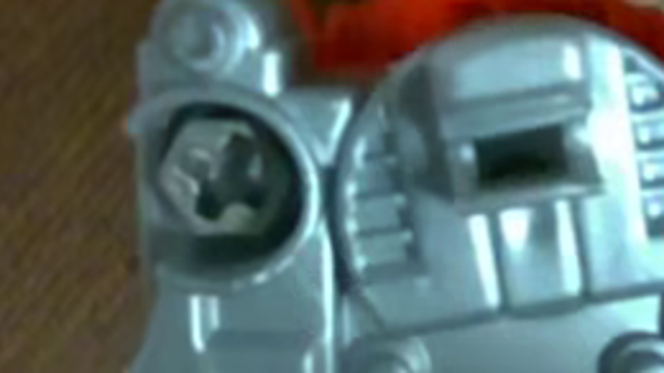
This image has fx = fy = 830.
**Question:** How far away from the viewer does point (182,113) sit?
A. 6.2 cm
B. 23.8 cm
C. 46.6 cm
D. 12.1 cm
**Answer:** A.

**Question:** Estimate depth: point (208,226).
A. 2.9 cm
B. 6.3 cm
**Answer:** B.

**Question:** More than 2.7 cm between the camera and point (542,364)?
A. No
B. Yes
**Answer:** B.

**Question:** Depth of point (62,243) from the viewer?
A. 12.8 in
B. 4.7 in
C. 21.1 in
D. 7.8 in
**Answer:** B.

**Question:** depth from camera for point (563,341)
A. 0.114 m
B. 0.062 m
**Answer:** B.

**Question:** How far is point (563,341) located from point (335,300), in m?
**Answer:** 0.017 m.

